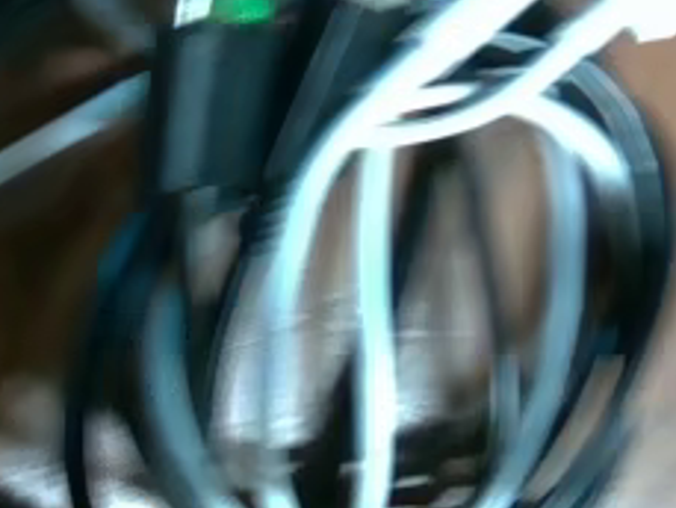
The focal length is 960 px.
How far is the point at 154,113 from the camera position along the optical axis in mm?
102

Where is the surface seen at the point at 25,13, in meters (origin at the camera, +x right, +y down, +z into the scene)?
(-0.037, -0.028, 0.111)

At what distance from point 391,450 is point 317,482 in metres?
0.013

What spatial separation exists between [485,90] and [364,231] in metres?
0.026

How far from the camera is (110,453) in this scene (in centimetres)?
12.6

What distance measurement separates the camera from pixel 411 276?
0.465 ft

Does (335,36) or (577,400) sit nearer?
(335,36)

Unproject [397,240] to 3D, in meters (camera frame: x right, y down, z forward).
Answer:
(0.008, -0.002, 0.139)

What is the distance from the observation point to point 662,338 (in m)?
0.163

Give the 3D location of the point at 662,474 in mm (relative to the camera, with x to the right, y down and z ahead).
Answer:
(56, 38, 168)

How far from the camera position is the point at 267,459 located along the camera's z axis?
0.124 m

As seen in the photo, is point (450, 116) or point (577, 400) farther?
point (577, 400)

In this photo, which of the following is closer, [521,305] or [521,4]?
[521,4]

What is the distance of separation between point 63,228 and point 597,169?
7.7cm

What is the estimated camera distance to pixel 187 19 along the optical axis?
0.322ft

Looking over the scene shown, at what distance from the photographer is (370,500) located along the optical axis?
13.6 cm

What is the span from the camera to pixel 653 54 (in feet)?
0.501

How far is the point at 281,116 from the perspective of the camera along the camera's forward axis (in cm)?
10.6

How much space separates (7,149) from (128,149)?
0.015 metres
